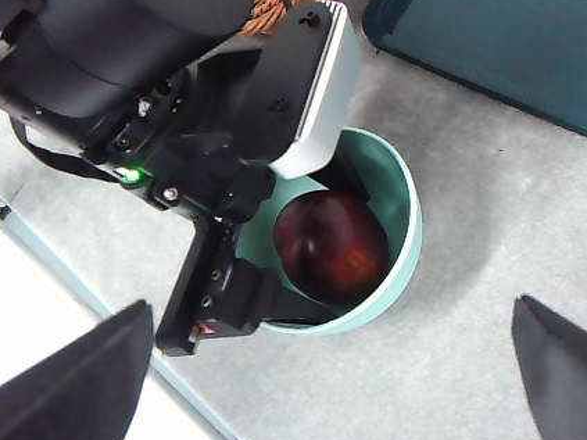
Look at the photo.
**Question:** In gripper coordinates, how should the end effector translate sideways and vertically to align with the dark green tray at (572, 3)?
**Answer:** Right by 14.6 cm and up by 2.7 cm.

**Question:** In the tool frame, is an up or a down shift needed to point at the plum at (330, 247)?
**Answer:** Down.

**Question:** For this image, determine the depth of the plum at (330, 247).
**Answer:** 31.5 cm.

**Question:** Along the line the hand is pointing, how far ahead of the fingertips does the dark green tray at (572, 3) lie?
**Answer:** 29.1 cm.

